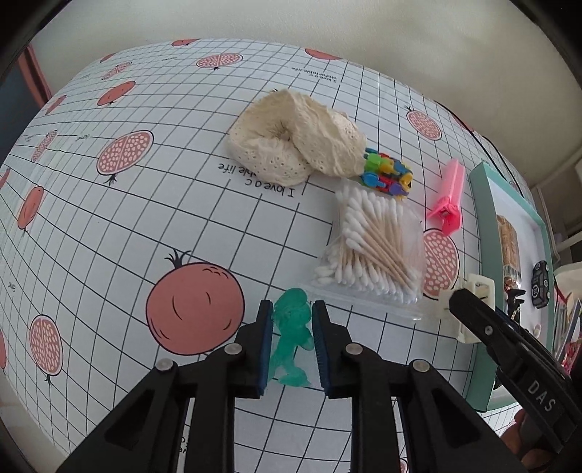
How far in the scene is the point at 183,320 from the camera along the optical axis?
0.131 metres

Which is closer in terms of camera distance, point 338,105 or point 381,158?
point 381,158

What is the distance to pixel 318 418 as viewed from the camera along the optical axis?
0.394 feet

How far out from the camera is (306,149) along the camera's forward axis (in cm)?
14.8

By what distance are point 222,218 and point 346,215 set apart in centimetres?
8.8

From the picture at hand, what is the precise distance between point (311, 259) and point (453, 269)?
14.1 centimetres

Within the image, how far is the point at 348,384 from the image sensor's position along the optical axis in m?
0.065

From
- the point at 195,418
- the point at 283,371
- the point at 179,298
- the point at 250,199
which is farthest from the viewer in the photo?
the point at 250,199

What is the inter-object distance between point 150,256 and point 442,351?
248 mm

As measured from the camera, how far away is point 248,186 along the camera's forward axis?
0.169m

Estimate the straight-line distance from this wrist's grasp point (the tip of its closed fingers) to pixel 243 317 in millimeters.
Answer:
32

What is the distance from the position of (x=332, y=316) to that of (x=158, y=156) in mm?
203

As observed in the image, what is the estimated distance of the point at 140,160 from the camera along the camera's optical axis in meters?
0.166

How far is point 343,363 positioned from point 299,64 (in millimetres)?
370

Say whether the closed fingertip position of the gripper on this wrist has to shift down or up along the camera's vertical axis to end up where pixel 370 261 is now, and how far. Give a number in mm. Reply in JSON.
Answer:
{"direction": "up", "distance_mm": 28}

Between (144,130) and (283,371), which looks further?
(144,130)

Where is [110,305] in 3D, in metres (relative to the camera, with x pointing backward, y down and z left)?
(-0.124, 0.041, 0.135)

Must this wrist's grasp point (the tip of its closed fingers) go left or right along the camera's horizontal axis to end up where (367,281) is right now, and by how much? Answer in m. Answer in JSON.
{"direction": "right", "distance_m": 0.048}

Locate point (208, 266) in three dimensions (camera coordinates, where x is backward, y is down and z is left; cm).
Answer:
(-14.5, 1.1, 5.6)

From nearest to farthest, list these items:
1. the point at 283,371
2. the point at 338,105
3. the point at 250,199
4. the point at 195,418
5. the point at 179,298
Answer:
1. the point at 195,418
2. the point at 283,371
3. the point at 179,298
4. the point at 250,199
5. the point at 338,105

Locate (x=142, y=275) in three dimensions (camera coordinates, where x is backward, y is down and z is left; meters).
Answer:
(-0.136, 0.019, 0.107)

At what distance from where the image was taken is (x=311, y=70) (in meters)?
0.249

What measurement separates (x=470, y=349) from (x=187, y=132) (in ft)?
1.145

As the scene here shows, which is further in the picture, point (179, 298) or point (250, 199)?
point (250, 199)

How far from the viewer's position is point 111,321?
0.121 meters

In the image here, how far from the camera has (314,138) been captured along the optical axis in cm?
14.1

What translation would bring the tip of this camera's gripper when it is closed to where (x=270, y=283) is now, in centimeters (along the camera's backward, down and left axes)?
(-1.7, -1.3, 1.3)
